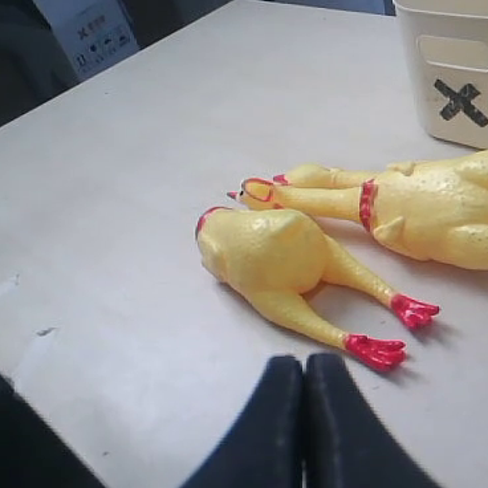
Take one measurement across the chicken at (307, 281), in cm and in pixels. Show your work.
Actual size ≈ 8.4 cm
Edges: (278, 323), (336, 241)
Size in pixels = √((336 - 278)² + (323 - 241)²) = 100 px
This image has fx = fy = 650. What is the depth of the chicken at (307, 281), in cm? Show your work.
Depth = focal length · actual size / size in pixels = 650 · 8.4 / 100 = 54.6 cm
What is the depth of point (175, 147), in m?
0.807
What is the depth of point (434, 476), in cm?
39.7
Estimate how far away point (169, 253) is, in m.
0.634
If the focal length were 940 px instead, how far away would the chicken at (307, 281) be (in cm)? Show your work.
Depth = focal length · actual size / size in pixels = 940 · 8.4 / 100 = 79.0 cm
